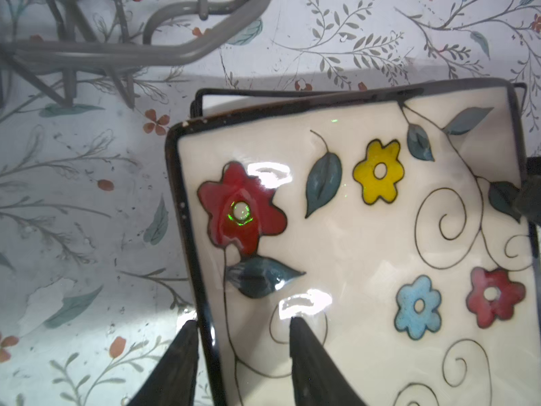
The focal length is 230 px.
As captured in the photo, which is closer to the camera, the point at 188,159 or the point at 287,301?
the point at 188,159

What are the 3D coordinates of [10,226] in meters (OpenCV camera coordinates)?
(-0.131, 0.011, 0.101)

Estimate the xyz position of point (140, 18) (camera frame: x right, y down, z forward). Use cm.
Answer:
(-7.2, -9.5, 11.7)

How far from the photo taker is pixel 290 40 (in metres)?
0.148

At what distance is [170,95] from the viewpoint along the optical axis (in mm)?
124

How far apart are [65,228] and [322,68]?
0.179 m

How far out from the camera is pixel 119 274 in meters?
0.119

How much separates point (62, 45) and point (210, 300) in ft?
0.459

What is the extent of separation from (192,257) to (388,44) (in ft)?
0.633

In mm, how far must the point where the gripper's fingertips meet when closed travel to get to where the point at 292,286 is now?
31

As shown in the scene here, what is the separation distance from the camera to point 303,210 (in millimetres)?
116

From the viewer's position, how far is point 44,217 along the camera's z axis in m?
0.106

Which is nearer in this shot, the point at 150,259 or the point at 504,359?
the point at 150,259

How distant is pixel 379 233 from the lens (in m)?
0.134

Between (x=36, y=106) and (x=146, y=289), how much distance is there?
106 millimetres

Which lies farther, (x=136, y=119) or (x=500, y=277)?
(x=500, y=277)

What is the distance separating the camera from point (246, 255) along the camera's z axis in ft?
0.335

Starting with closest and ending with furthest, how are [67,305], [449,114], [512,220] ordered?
[67,305], [449,114], [512,220]

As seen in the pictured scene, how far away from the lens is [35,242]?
105 mm

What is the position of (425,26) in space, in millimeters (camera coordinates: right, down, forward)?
(116, -125, 185)

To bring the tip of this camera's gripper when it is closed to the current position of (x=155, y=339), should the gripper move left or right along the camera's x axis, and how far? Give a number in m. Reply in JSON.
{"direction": "left", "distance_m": 0.056}

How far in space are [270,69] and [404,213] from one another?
115 mm

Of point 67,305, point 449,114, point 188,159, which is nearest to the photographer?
point 188,159

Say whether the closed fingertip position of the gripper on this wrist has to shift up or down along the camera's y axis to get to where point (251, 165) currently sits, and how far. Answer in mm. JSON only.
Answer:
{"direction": "up", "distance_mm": 66}

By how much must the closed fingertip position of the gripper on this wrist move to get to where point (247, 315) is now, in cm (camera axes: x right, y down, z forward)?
(0.0, -0.3, 0.8)

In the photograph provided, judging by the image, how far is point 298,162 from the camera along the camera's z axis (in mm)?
112
